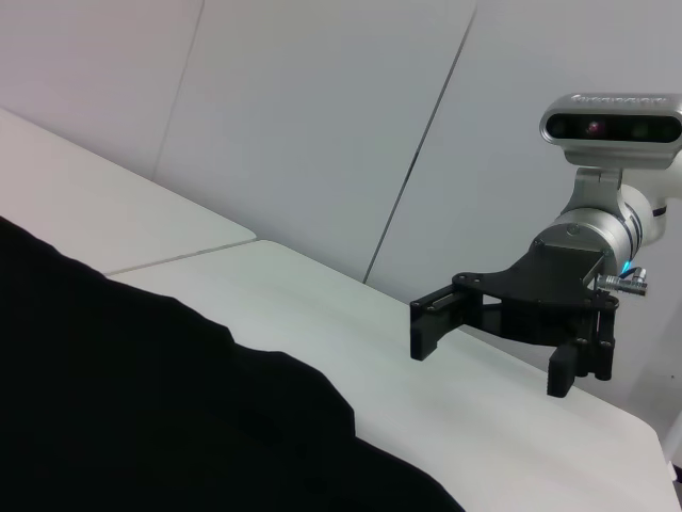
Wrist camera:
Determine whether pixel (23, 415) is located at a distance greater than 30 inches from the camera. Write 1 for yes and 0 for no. 0
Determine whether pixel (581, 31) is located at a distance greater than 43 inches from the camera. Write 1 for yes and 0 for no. 0
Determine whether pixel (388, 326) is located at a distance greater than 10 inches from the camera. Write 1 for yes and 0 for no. 1
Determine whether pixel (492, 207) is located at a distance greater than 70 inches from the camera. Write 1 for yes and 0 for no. 0
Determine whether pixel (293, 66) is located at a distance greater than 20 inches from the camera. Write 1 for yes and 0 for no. 1
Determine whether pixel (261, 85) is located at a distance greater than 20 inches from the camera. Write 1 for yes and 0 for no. 1
